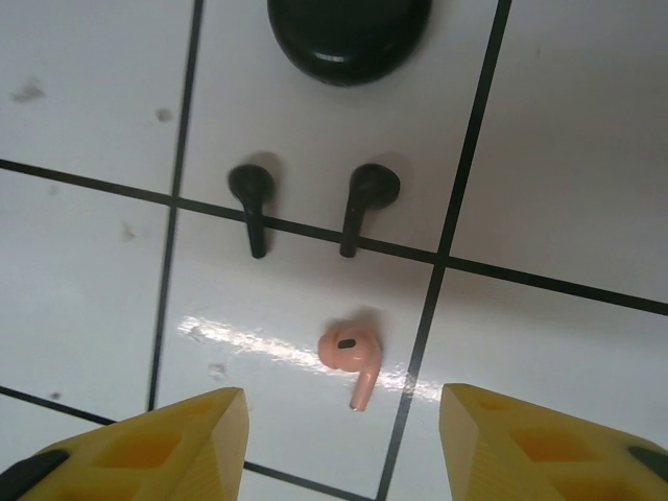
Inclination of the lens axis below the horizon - 77°
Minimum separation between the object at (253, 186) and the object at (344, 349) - 4 cm
